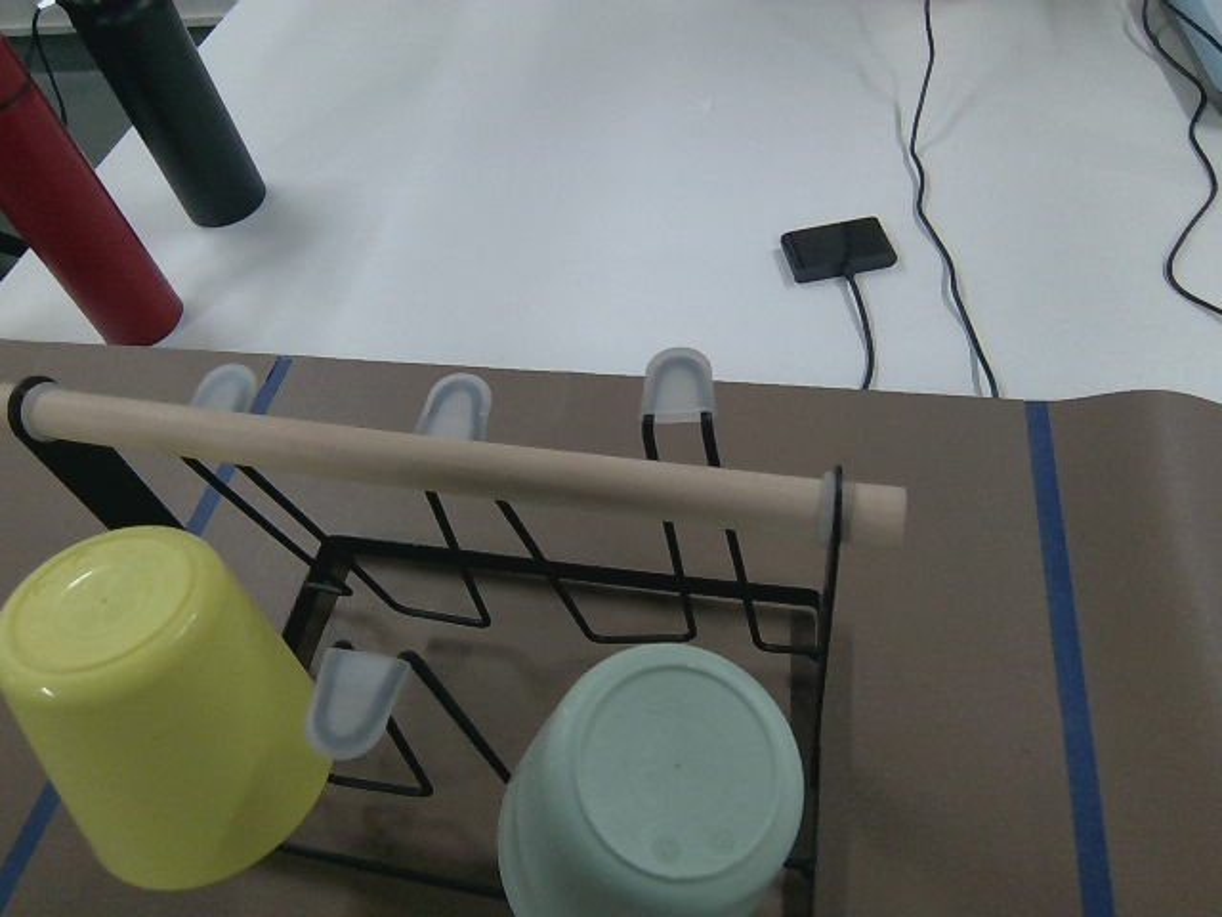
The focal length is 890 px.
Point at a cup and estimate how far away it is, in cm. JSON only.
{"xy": [159, 698], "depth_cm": 21.8}
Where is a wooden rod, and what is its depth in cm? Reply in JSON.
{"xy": [749, 501], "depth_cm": 20.7}
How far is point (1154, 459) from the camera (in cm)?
39.7
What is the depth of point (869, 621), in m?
0.371
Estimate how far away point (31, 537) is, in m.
0.469
